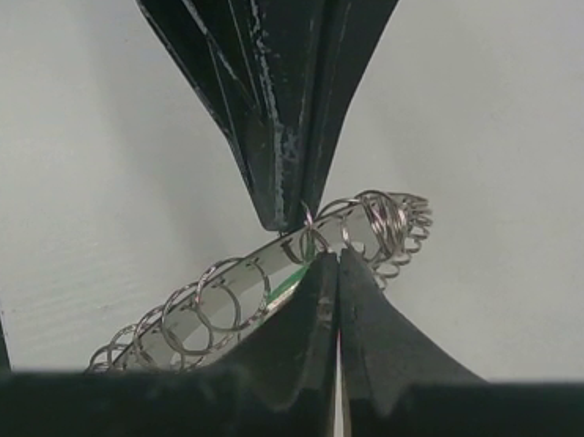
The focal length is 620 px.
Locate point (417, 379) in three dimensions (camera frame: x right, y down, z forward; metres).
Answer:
(0.015, 0.020, 0.075)

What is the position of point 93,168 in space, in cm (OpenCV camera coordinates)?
(-10.4, -2.6, 33.1)

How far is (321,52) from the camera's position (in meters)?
0.140

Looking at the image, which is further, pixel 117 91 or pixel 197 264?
pixel 117 91

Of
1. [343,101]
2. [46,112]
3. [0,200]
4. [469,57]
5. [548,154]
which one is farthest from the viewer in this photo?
[469,57]

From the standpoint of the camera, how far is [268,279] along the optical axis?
18.3cm

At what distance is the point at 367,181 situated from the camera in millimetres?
358

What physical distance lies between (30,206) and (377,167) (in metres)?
0.188

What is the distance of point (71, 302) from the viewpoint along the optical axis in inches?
11.78

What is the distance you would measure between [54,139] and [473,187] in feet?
0.789

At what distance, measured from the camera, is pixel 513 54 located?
428 millimetres

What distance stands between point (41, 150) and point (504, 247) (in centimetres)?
26.3

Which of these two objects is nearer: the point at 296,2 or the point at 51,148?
the point at 296,2

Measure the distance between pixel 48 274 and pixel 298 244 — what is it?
17.1cm

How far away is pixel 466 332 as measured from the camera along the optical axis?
0.327 meters

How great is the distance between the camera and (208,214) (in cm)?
33.1

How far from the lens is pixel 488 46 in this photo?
426 mm

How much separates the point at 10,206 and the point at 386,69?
0.775 ft

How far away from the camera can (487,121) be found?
0.395 metres

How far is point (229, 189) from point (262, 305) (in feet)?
0.537

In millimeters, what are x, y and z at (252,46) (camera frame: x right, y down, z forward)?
(-9, -38, 134)

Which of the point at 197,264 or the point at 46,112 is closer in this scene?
the point at 197,264

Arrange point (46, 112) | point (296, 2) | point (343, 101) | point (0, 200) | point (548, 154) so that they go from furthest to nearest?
point (548, 154)
point (46, 112)
point (0, 200)
point (343, 101)
point (296, 2)
